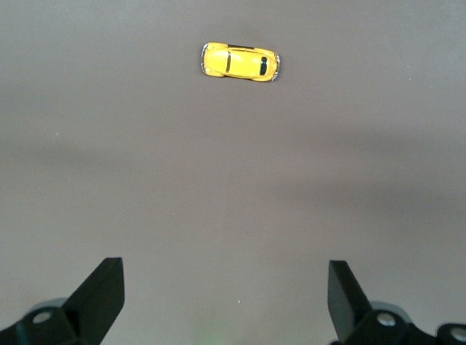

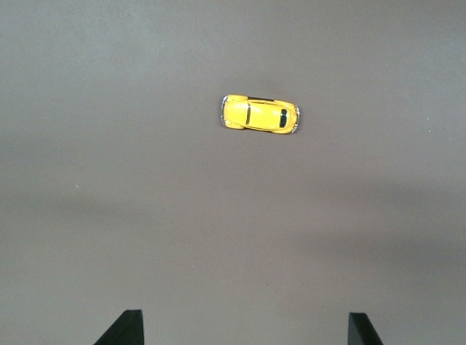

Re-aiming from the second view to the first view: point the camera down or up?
down
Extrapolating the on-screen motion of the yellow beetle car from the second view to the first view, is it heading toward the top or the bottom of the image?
the top
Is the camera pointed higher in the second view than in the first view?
yes
